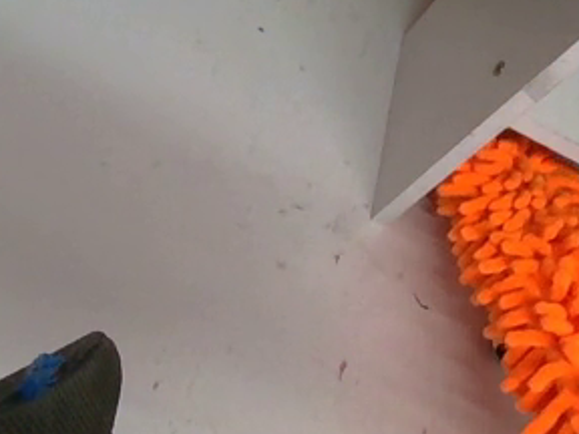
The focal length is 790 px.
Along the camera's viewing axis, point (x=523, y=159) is 40 cm out.
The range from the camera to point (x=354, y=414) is 40 cm.
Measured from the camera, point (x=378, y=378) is 41 cm away.
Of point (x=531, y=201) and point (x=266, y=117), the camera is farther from point (x=266, y=117).
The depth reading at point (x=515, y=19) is 38 cm.
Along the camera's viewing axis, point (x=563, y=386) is 32 cm out.
